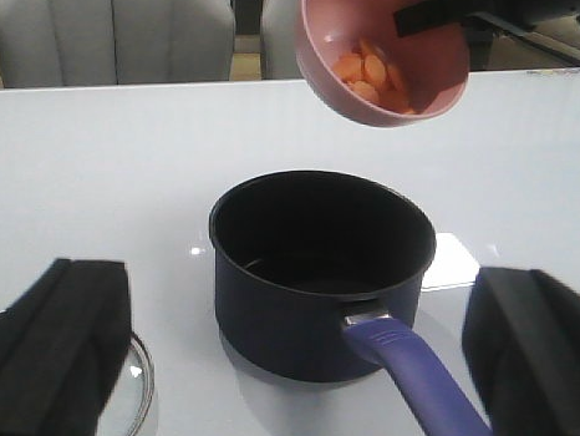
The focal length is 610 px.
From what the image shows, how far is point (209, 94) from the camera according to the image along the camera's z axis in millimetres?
900

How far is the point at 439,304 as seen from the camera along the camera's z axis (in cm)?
52.5

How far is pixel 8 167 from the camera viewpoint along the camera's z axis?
0.68m

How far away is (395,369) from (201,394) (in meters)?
0.16

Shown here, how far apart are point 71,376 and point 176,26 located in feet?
4.30

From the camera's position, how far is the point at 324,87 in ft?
1.27

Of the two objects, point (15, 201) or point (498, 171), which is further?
point (498, 171)

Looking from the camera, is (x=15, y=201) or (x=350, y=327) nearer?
(x=350, y=327)

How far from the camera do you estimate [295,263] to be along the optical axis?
55.6cm

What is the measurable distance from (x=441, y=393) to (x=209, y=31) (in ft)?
3.62

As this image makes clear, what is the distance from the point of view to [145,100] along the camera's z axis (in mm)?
866

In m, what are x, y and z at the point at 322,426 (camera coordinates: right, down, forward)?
(0.022, 0.136, 0.417)

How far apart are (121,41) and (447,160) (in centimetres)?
85.6

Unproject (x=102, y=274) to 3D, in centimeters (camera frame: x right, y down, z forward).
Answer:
(-3.0, 0.9, 9.8)

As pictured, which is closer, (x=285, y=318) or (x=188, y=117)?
(x=285, y=318)

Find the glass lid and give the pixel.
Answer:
(113, 404)

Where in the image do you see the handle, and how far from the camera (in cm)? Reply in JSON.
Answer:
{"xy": [425, 391], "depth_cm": 31.5}

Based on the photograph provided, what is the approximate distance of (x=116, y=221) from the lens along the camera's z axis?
601 mm

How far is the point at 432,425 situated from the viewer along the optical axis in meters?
0.30
